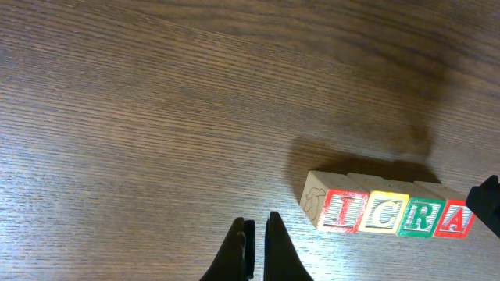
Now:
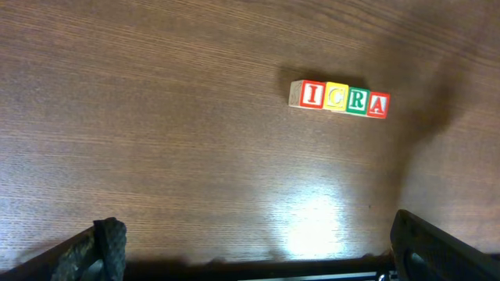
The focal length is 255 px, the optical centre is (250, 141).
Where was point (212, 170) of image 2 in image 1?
out of view
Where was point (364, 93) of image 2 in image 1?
[435, 205]
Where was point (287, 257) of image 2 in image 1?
out of view
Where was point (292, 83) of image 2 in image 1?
[309, 177]
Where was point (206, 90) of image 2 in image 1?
[154, 187]
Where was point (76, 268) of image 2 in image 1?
on the gripper
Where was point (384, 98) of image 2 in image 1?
[467, 213]
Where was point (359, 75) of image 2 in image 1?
[423, 156]
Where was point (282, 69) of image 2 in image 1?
[291, 150]
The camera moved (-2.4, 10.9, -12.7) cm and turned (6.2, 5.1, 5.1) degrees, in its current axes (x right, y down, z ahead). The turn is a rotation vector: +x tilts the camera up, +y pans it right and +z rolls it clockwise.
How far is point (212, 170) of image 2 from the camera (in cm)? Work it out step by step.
Match in image 1: out of view, so can't triangulate
Depth ≈ 29.6 cm
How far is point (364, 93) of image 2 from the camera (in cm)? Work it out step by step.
Match in image 1: (435, 205)
Lens distortion: small
Without the rotation = (435, 205) rotated by (-6.2, -5.1, -5.1) degrees = (413, 215)
Parallax in y = 215 - 93 = 122 px
Pixels from centre = 215 - 141 = 74 px
Depth = (focal length · move down - pixels from centre · move ahead) / parallax = (255 · 10.9 - 74 · (-12.7)) / 122 = (2779.5 - (-939.8)) / 122 = 3719.3 / 122 = 30.5 cm
